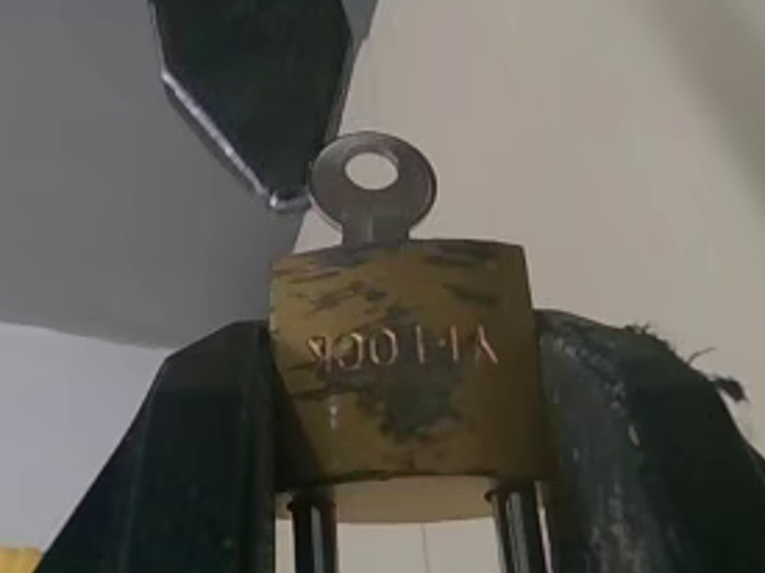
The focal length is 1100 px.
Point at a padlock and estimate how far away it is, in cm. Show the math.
Location: (404, 337)
Edges: (293, 440), (546, 427)
Size in the image = sqrt((546 - 293)**2 + (440 - 427)**2) = 253 px
Real size ~ 2.1 cm
Distance from the camera = focal length * real size / size in the image = 1100 * 2.1 / 253 = 9.1 cm
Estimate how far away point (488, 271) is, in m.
0.097
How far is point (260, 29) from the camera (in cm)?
13.8
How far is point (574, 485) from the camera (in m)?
0.084
